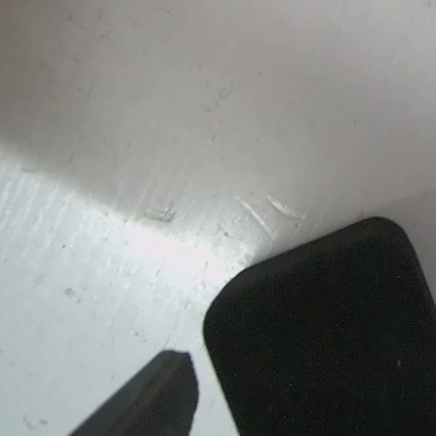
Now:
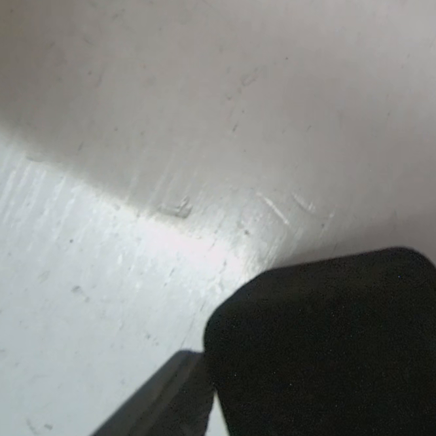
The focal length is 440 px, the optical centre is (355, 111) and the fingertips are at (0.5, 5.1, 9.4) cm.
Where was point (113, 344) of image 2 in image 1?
[103, 342]
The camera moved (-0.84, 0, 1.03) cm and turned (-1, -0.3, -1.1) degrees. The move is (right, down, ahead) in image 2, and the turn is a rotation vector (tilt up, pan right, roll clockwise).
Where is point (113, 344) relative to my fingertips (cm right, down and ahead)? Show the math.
Same point in image 1: (103, 342)
Lens distortion: small
Corrected for the turn = (103, 342) rotated by (1, 0.3, 1.1) degrees = (104, 327)
Parallax in y = 327 - 344 = -17 px
Pixels from centre = 327 - 111 = 216 px
Depth = (focal length × move down - pixels from centre × move ahead) / parallax = (440 × 0 - 216 × 1.03) / (-17) = (0 - 222.48) / (-17) = -222.48 / (-17) = 13.1 cm
Right of the camera ≈ -7.3 cm
Down from the camera ≈ 6.5 cm
From the fingertips = (right, down, depth) - fingertips = (-7.3, 6.5, 13.1) - (0.5, 5.1, 9.4) = (-7.8, 1.4, 3.7) cm
Between the fingers? no
